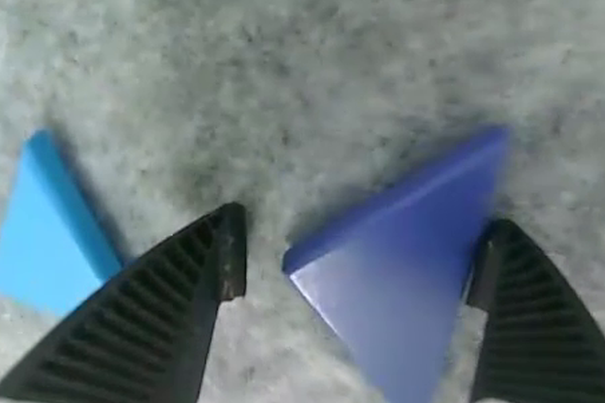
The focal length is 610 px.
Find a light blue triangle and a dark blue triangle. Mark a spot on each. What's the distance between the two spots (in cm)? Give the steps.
Light blue triangle: pixel (46, 234), depth ≈ 11.2 cm
Dark blue triangle: pixel (400, 303), depth ≈ 11.2 cm
Offset across the image ≈ 6.6 cm
Depth offset = 11.2 - 11.2 = 0.0 cm
Distance = sqrt(offset across the image^2 + depth offset^2) = sqrt(6.6^2 + 0.0^2) = 6.6 cm
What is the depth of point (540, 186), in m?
0.11
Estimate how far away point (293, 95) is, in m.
0.10
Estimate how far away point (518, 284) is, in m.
0.10
